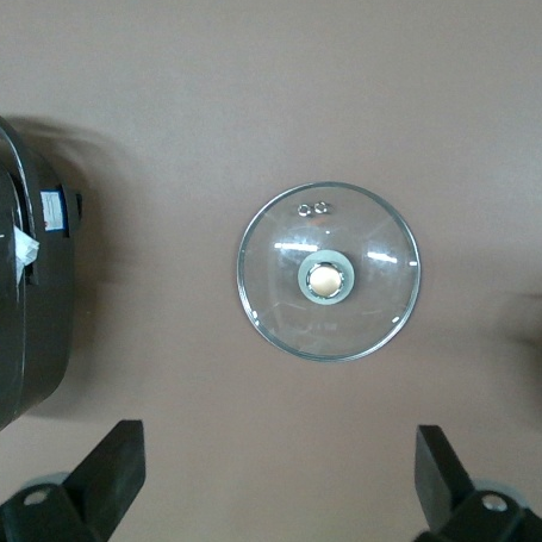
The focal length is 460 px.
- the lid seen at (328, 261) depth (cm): 57
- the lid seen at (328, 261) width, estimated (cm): 24
